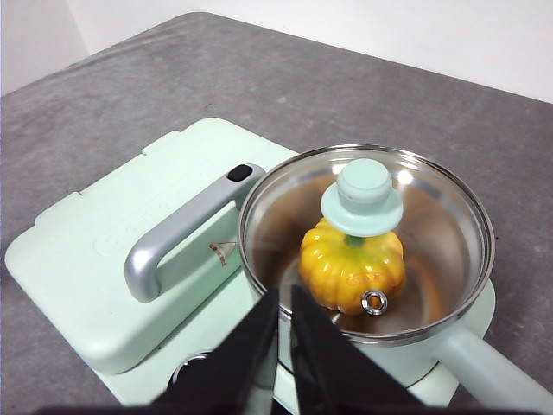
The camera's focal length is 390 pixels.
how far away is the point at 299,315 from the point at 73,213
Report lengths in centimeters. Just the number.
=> 31.7
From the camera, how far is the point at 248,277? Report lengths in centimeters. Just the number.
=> 23.4
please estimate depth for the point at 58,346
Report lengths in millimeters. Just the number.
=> 357
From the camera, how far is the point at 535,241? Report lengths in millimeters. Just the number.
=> 404
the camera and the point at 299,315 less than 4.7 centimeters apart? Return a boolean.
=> false
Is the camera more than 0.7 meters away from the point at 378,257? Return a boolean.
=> false
